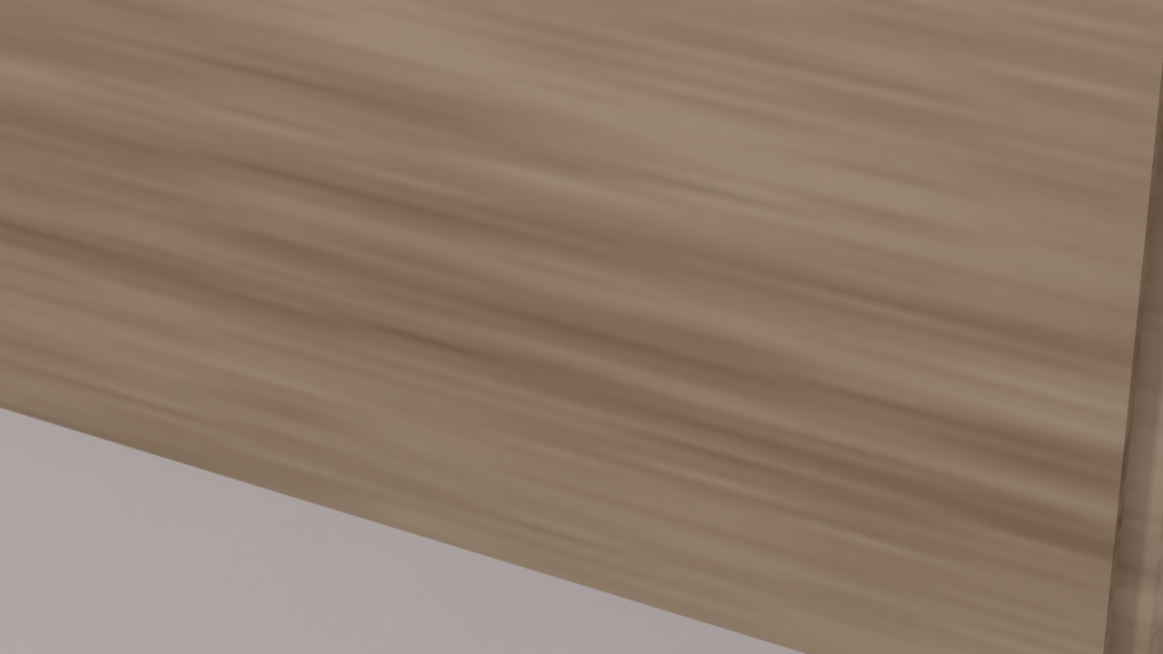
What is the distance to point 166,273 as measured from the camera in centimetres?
64.5

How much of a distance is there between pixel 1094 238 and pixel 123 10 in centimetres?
20.0

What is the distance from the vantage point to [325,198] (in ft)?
2.017

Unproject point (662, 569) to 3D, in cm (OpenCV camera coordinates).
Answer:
(1.6, 4.7, 61.7)

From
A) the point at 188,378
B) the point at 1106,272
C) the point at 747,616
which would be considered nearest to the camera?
the point at 1106,272

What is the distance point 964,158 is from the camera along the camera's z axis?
1.776 ft

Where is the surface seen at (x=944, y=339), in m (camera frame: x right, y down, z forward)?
(0.064, 0.002, 0.560)

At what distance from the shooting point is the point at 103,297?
2.154ft

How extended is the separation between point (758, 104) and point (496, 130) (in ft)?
0.184

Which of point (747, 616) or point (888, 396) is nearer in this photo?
point (888, 396)

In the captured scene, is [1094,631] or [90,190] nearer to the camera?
[1094,631]

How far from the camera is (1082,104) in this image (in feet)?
1.724

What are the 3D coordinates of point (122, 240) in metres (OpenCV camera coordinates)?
(-0.094, -0.018, 0.646)

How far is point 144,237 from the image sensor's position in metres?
0.643

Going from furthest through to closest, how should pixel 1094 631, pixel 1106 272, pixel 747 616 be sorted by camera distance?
pixel 747 616
pixel 1094 631
pixel 1106 272

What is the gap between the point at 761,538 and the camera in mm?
601

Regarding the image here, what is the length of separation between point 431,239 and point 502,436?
0.141 feet

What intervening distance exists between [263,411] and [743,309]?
0.394ft

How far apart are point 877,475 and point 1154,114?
9.6 cm

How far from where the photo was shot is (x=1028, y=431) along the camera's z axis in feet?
1.840

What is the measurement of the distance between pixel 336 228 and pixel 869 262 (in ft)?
0.375

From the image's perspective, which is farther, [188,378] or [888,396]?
[188,378]

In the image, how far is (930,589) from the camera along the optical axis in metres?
0.587
